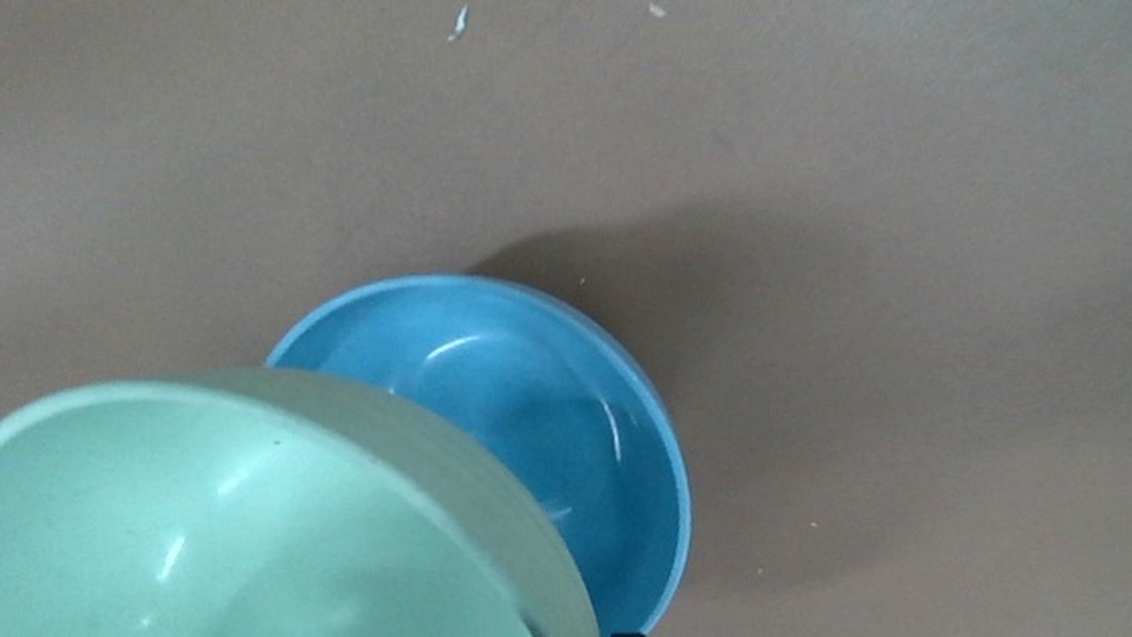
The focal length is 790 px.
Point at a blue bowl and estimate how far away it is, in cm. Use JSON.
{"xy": [496, 356], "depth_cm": 24.5}
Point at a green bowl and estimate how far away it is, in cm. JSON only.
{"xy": [267, 571], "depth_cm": 18.1}
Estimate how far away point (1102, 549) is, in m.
0.254
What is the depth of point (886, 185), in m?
0.226
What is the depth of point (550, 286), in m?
0.252
